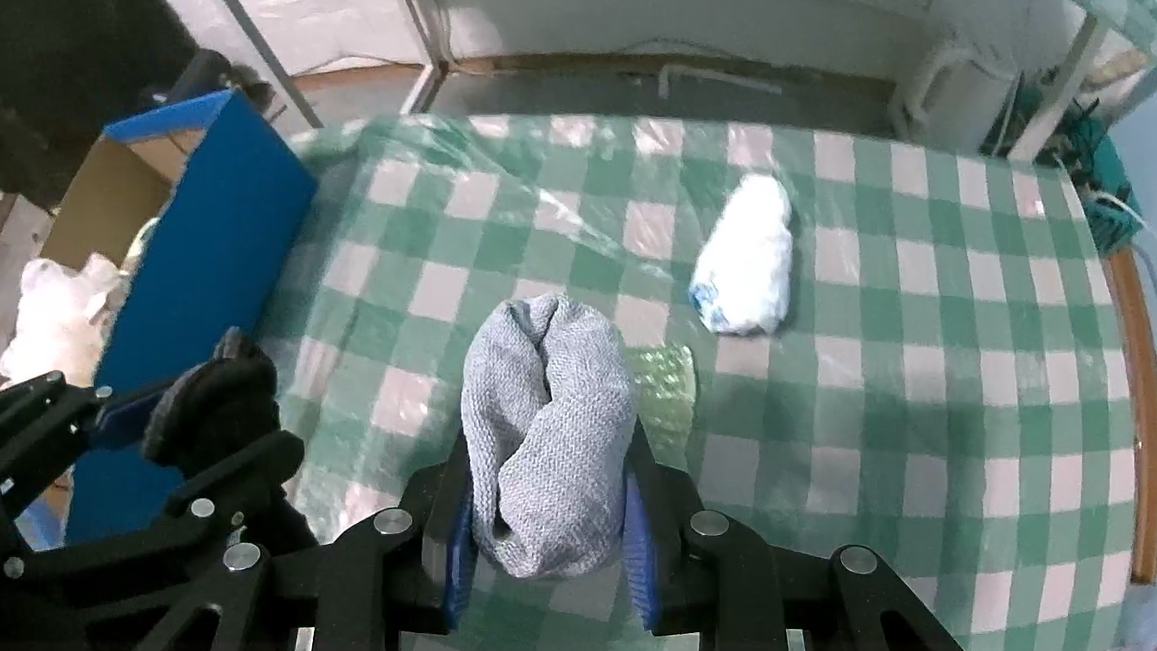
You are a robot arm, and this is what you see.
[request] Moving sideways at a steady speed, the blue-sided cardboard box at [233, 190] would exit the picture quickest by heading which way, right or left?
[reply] Left
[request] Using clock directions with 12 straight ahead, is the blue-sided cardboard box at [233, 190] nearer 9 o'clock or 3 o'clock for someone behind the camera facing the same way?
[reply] 9 o'clock
